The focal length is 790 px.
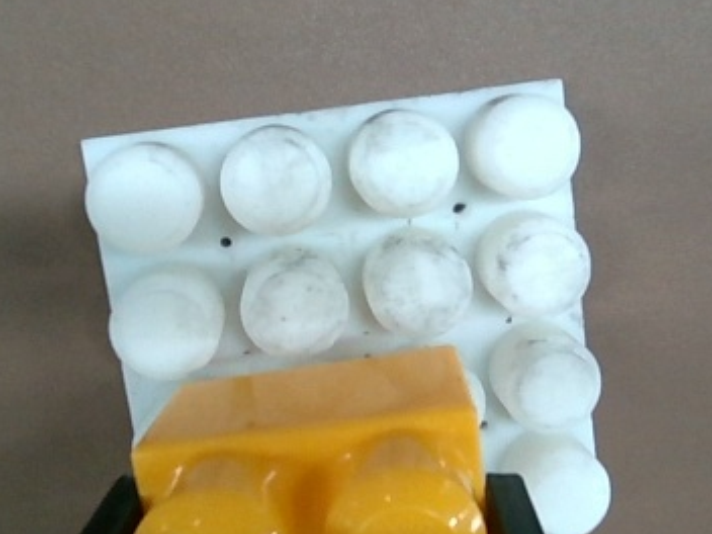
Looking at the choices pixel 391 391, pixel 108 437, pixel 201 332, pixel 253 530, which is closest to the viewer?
pixel 253 530

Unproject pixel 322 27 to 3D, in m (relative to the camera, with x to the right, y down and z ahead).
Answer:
(-0.009, -0.064, 0.205)

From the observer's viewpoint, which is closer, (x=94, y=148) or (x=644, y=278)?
(x=94, y=148)

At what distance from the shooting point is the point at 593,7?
211 mm

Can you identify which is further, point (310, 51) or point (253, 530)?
point (310, 51)

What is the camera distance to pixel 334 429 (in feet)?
0.46

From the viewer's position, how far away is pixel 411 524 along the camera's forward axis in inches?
4.95

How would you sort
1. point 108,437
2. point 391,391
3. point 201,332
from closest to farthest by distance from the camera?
point 391,391, point 201,332, point 108,437

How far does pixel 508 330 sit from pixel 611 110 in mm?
69

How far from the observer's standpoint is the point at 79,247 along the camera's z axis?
210 mm

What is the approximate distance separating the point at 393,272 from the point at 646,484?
0.11 meters

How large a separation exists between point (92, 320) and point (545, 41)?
14.5 cm

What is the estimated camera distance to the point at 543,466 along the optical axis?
21.4 centimetres

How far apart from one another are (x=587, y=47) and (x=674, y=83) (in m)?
0.03

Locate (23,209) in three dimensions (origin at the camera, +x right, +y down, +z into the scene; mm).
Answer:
(-87, -15, 206)

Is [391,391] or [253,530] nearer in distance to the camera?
[253,530]

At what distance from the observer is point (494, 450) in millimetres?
223

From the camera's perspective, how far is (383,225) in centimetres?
20.8

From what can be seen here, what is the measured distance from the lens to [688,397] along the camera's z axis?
23.8 centimetres

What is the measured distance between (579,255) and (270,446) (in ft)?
0.33

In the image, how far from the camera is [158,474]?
143 mm

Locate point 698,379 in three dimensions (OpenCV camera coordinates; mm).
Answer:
(104, 34, 237)

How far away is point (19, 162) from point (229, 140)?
0.180 ft
